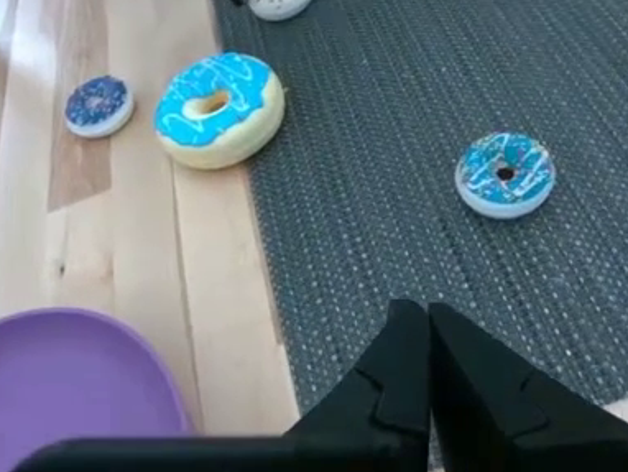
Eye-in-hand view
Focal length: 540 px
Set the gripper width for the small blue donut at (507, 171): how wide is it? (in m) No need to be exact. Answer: around 0.05 m
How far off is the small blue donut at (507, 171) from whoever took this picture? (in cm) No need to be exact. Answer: around 27 cm
